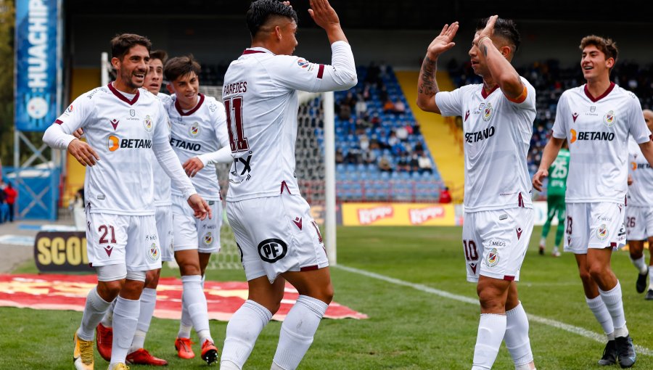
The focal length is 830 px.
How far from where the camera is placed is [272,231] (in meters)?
4.34

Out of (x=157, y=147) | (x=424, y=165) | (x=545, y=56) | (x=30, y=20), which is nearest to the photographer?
(x=157, y=147)

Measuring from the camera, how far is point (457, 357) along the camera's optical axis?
20.8 ft

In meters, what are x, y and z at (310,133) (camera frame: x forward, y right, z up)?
(17.11, -0.32, 1.06)

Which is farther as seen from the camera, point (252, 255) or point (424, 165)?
point (424, 165)

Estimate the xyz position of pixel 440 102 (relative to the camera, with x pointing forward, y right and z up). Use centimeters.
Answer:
(527, 72, 52)

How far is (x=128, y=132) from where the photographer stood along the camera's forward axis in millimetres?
5496

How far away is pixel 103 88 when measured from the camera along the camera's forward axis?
18.3 feet

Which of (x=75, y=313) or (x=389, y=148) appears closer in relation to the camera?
(x=75, y=313)

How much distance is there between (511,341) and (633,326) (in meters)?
3.38

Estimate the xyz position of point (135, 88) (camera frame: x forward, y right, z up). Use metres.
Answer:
(5.61, -1.29, 0.66)

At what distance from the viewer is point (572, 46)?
1719 inches

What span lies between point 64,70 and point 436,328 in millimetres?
31892

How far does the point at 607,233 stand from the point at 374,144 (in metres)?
30.3

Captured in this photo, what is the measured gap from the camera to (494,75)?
14.9 feet

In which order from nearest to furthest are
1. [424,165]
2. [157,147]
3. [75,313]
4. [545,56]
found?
[157,147] → [75,313] → [424,165] → [545,56]

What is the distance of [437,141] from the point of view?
38.8 meters

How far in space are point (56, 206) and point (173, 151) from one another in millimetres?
26734

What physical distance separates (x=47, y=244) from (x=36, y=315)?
4347 mm

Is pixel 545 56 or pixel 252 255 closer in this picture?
pixel 252 255

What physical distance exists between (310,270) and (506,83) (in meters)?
1.47

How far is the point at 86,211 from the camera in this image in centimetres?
546

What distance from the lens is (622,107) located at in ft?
21.1
